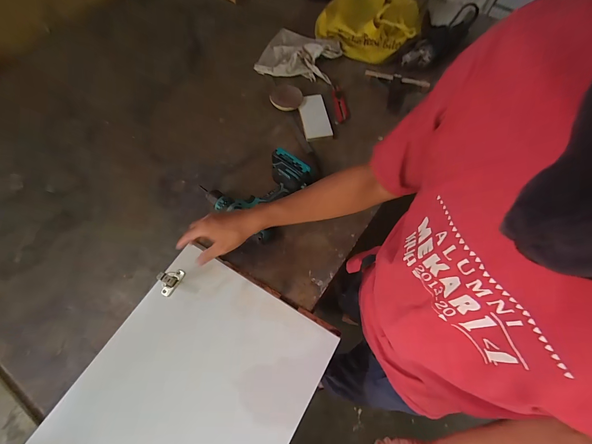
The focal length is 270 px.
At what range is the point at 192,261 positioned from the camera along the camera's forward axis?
0.602 metres

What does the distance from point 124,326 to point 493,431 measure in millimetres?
635

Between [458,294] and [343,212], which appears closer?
[458,294]

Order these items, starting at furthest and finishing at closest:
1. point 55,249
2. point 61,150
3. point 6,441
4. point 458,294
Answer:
point 61,150, point 55,249, point 6,441, point 458,294

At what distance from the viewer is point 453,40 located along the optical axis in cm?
86.8

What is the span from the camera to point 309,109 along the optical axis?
79.0cm

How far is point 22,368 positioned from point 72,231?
286 millimetres

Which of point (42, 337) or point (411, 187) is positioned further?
point (42, 337)

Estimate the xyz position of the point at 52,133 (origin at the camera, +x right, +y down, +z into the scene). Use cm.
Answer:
(-67.8, -24.7, 75.7)

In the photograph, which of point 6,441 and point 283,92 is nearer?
point 6,441

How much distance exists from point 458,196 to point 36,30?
1.359 meters

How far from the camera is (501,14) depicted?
1.226 m

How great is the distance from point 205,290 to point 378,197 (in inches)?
15.86

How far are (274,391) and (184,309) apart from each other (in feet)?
0.807

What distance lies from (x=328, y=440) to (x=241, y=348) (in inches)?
36.43

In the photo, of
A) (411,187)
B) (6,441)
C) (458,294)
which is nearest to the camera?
(458,294)

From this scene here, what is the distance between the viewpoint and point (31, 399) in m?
0.502

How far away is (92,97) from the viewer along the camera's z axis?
80.8 centimetres

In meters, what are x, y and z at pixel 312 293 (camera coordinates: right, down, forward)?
(0.037, 0.159, 0.592)

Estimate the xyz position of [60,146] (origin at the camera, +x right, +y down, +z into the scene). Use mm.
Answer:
(-634, -203, 733)

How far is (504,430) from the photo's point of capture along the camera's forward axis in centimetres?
34.0

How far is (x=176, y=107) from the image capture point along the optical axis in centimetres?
79.5

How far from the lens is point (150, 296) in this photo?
0.560 metres
